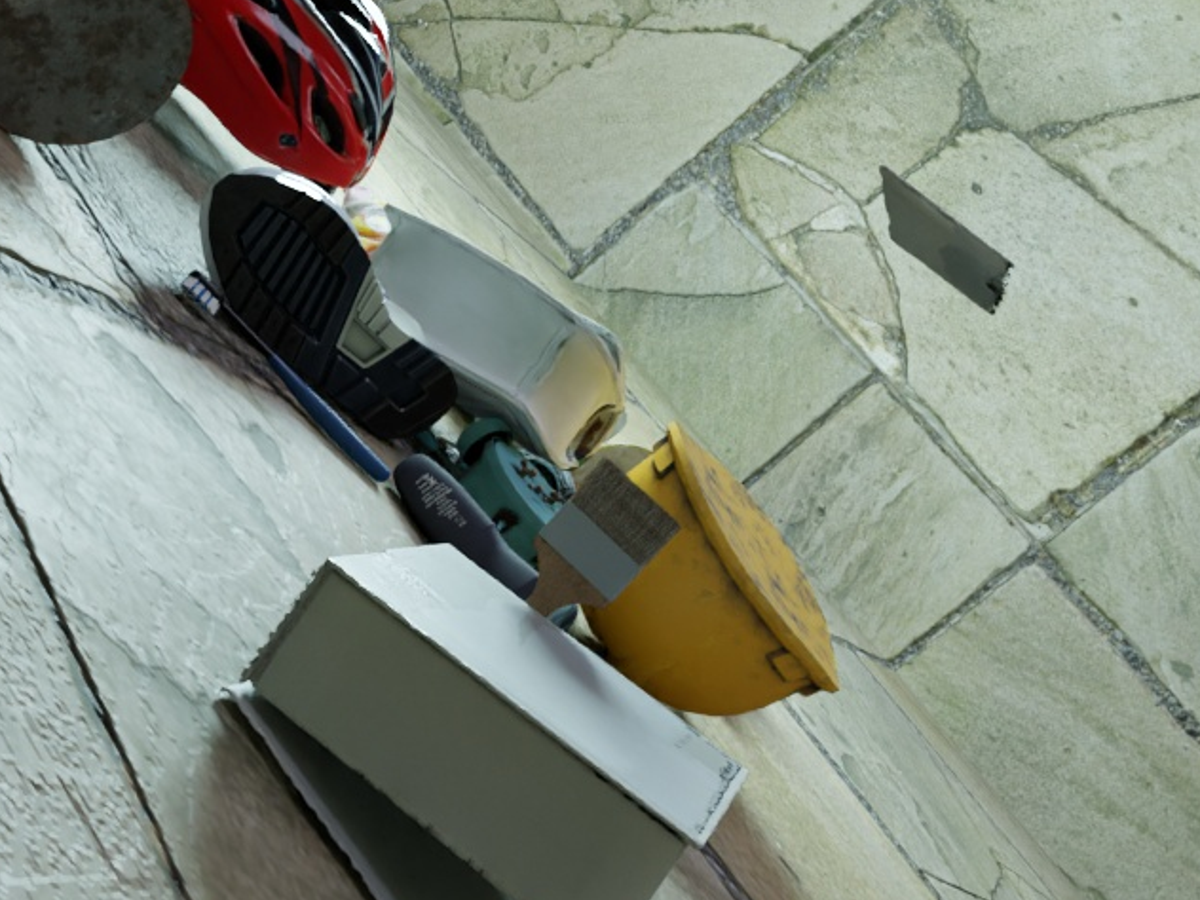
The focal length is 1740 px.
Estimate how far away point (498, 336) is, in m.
1.174
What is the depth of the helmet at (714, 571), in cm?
116.9
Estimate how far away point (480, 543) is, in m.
0.979
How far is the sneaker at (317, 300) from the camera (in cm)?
106.9
